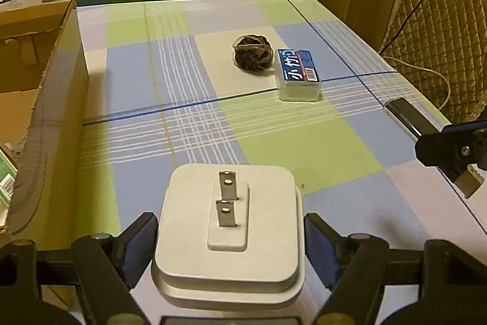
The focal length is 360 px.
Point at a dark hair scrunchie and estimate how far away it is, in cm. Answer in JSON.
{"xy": [251, 52], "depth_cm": 48.9}
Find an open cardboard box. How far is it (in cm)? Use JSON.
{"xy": [58, 96], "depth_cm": 31.2}
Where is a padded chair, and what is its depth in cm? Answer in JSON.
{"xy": [467, 28], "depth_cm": 75.9}
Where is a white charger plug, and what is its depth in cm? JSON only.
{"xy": [228, 226], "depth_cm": 12.7}
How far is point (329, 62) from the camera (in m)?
0.554
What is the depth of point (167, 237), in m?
0.126
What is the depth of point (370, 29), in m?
1.119
